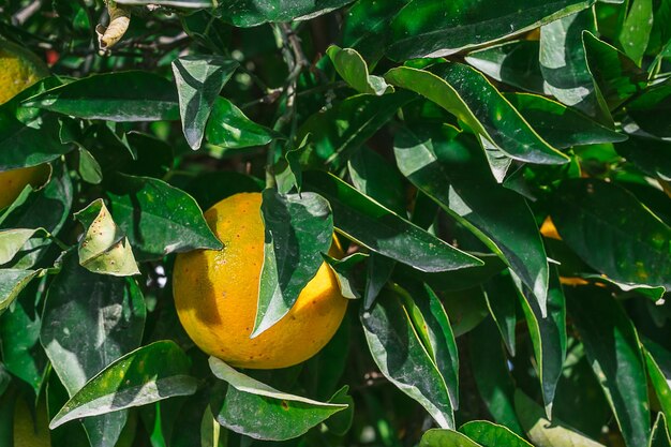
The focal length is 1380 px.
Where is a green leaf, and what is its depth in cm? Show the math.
Pixel: (474, 199)
Edge pixels: (407, 129), (547, 287)
Apparent size = √((547 − 407)² + (287 − 129)²) = 211 px
Actual size ≈ 9.2 cm
Distance from the camera = focal length × actual size ÷ apparent size = 1380 × 9.2 ÷ 211 = 60.2 cm
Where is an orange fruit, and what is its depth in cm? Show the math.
Pixel: (237, 294)
Edge pixels: (194, 251), (314, 354)
Apparent size = √((314 − 194)² + (354 − 251)²) = 158 px
Actual size ≈ 6.7 cm
Distance from the camera = focal length × actual size ÷ apparent size = 1380 × 6.7 ÷ 158 = 58.5 cm
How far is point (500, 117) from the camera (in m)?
0.548
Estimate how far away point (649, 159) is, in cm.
63.0
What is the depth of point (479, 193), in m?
0.602
